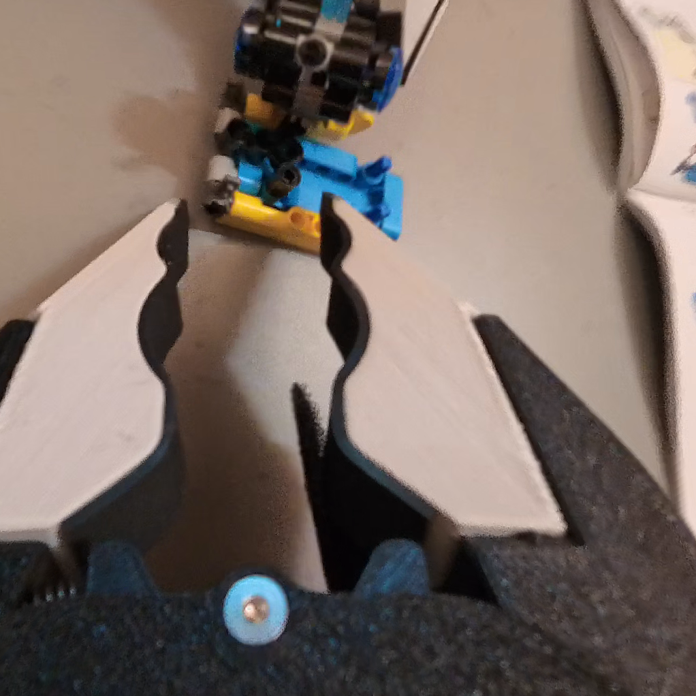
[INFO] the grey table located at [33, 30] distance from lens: 5.3 inches
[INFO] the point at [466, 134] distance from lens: 7.9 inches
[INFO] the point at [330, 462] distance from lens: 3.1 inches
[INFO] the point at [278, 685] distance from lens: 2.0 inches
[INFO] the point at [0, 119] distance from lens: 5.1 inches
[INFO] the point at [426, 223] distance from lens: 7.4 inches
